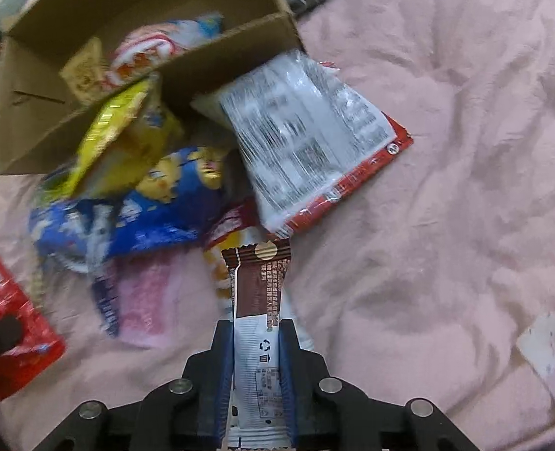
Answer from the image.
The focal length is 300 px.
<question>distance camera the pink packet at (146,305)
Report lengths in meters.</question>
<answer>Approx. 0.184 meters</answer>
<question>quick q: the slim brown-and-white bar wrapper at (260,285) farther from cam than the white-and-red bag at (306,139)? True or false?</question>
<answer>False</answer>
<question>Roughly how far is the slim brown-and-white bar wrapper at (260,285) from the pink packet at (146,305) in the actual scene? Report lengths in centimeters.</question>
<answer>Approx. 11.0 centimeters</answer>
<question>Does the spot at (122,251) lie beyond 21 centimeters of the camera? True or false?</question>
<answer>False</answer>
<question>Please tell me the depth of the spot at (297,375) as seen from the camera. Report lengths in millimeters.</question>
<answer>Approx. 78 millimeters</answer>
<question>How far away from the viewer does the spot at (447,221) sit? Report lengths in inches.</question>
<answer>Approx. 5.7 inches</answer>
